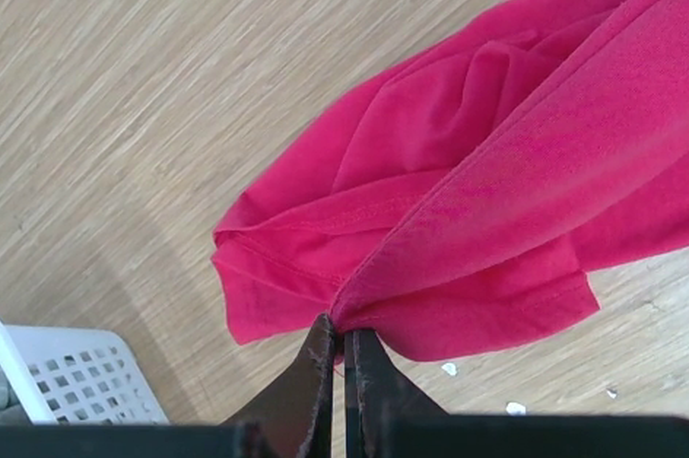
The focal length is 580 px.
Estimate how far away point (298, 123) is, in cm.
31.8
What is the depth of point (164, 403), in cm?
37.7
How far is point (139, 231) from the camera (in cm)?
36.9
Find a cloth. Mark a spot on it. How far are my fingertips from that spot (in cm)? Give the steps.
Where the fingertips would meet: pixel (344, 330), depth ≈ 14.9 cm
Cloth: pixel (624, 114), depth ≈ 18.1 cm
Forward = object depth - fingertip depth = 18.1 - 14.9 = 3.2 cm
Right of the fingertips ≈ 8.8 cm
Down from the fingertips ≈ -6.4 cm
Distance = √(forward² + right² + down²) = √(3.2² + 8.8² + (-6.4)²) = 11.3 cm
